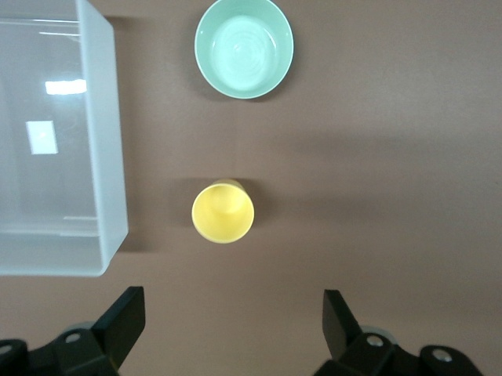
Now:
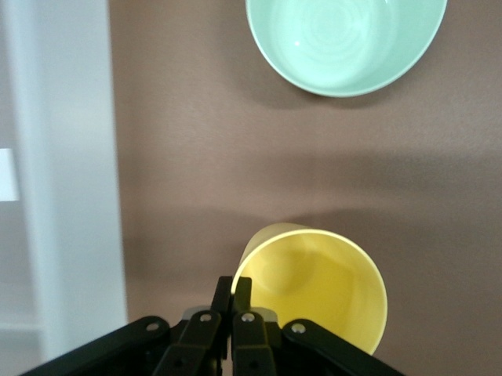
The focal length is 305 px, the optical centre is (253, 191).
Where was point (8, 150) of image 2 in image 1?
[52, 122]
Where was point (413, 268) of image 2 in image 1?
[291, 192]
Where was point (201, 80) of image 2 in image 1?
[171, 84]
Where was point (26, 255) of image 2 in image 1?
[64, 187]
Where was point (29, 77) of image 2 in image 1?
[90, 90]
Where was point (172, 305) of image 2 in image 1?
[156, 216]
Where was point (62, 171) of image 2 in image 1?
[101, 135]
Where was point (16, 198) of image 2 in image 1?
[57, 151]
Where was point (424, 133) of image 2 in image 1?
[295, 117]
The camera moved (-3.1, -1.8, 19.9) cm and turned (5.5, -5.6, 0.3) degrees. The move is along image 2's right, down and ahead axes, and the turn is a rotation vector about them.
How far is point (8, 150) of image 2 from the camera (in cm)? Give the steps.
Match in image 1: (52, 122)
Lens distortion: small
With the camera's turn undone = (52, 122) rotated by (-5.5, 5.6, -0.3) degrees = (95, 156)
Disparity in x = 95 - 8 = 87 px
Pixels from centre = 95 - 253 = -158 px
Depth = (focal length · move right - pixels from centre · move ahead) / disparity = (305 · (-3.1) - (-158) · 19.9) / 87 = (-945.5 - (-3144.2)) / 87 = 2198.7 / 87 = 25.3 cm
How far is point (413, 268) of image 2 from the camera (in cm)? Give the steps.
Match in image 1: (291, 192)
Lens distortion: small
With the camera's turn undone = (291, 192) rotated by (-5.5, 5.6, -0.3) degrees = (322, 221)
Disparity in x = 322 - 413 = -91 px
Pixels from centre = 322 - 253 = 69 px
Depth = (focal length · move right - pixels from centre · move ahead) / disparity = (305 · (-3.1) - 69 · 19.9) / (-91) = (-945.5 - 1373.1) / (-91) = -2318.6 / (-91) = 25.5 cm
